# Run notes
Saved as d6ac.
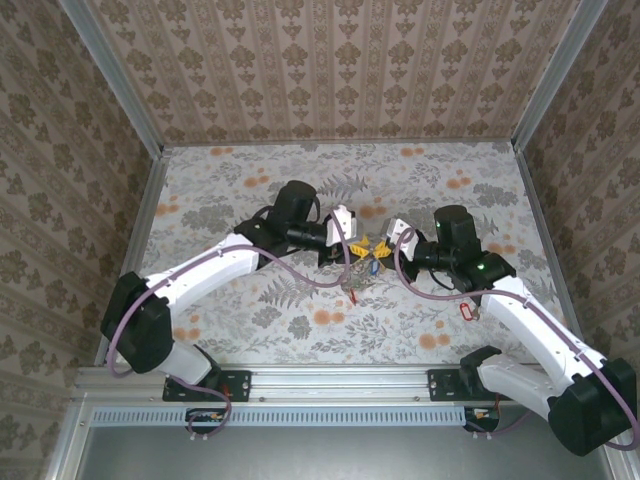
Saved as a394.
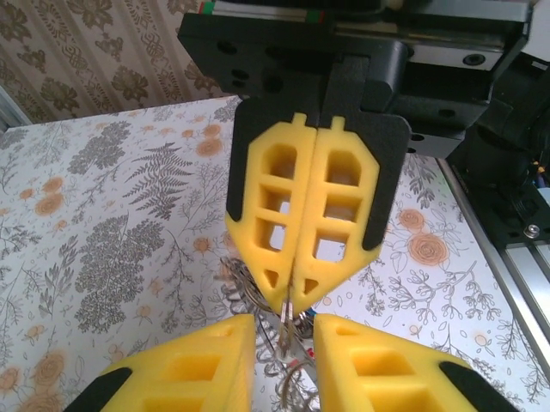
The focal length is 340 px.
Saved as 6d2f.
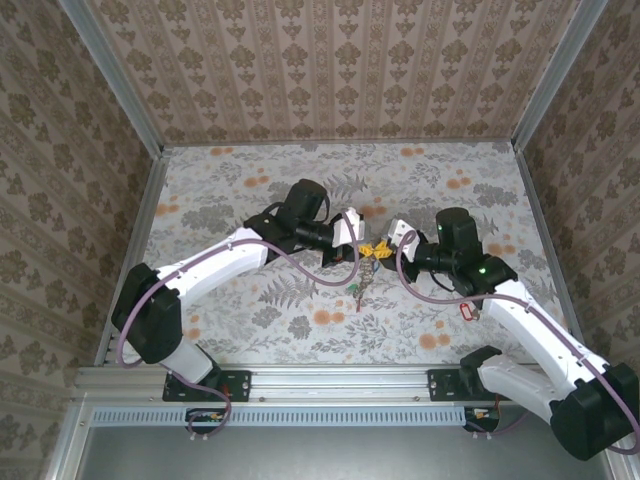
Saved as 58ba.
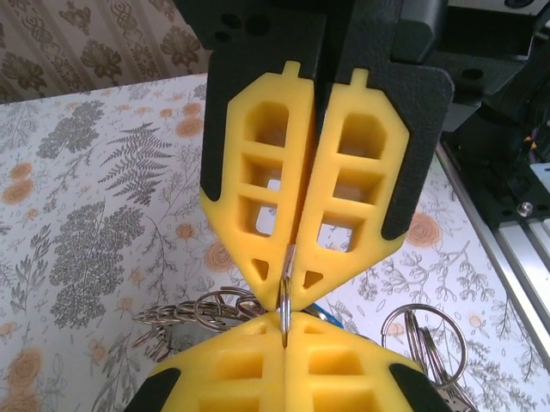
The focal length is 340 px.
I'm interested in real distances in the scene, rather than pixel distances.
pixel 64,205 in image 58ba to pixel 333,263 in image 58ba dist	0.429 m.
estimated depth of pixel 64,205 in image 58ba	0.413 m.
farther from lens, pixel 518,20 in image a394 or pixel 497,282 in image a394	Pixel 497,282 in image a394.
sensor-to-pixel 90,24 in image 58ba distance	0.531 m.
